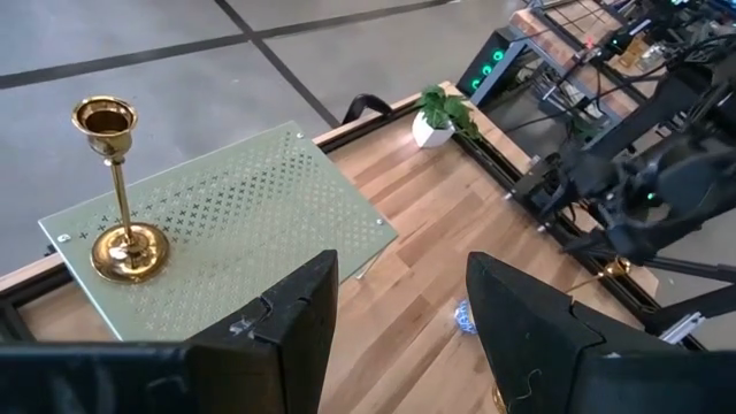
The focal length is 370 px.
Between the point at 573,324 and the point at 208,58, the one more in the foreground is the point at 573,324.
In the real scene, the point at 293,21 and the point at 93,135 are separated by one hundred four inches, point to point.
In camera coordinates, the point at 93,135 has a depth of eight inches.
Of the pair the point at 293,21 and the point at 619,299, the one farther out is the point at 293,21.
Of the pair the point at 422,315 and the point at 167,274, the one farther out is the point at 422,315.
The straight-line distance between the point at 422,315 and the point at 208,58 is seventy-eight inches.
